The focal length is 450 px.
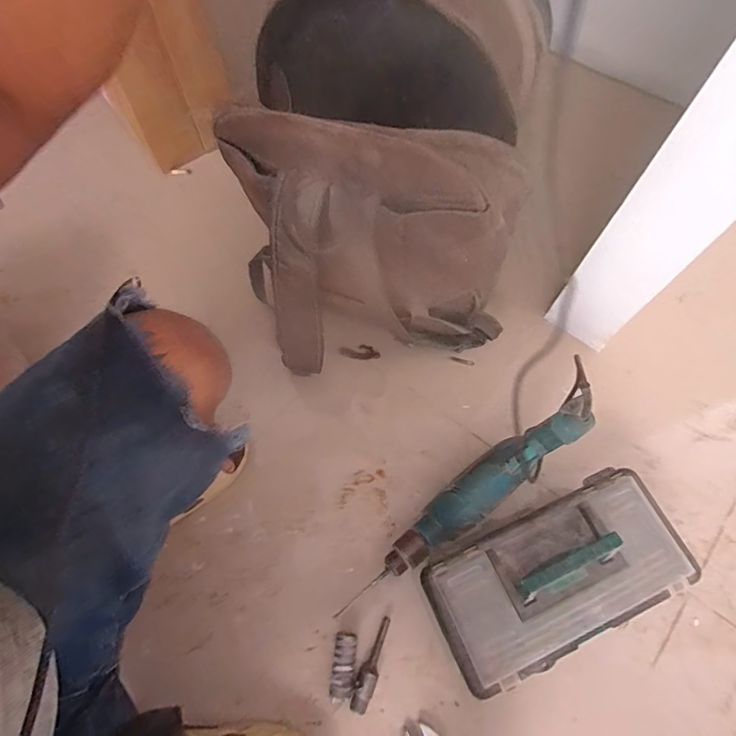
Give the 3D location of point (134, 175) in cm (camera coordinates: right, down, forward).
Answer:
(-45.3, -37.5, 86.7)

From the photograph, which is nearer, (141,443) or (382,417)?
(141,443)

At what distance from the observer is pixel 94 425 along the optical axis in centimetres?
30.0

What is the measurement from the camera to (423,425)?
683 millimetres

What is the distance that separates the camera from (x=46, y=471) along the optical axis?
0.997 feet

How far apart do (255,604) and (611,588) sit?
0.438m

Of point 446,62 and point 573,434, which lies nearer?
point 573,434

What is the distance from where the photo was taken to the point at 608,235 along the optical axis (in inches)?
22.04

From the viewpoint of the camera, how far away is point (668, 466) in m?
0.645

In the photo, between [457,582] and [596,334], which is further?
[596,334]

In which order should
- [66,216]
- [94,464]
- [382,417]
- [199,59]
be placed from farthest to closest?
1. [66,216]
2. [199,59]
3. [382,417]
4. [94,464]

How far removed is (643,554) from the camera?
497 mm

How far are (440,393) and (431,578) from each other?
0.283 m

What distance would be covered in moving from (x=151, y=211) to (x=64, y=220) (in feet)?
0.518

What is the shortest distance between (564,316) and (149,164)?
81.2 cm

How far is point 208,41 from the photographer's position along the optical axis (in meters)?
0.750

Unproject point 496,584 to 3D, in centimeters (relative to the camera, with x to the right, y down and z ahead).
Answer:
(14.3, 24.2, 49.9)

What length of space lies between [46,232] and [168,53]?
40.7 centimetres

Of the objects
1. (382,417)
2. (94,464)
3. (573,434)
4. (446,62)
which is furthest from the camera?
(382,417)

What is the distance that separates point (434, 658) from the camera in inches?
22.03

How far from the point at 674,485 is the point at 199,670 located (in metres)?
0.686

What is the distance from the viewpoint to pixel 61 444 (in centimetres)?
30.1

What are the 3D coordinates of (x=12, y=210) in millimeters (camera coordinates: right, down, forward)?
(-661, -293, 829)
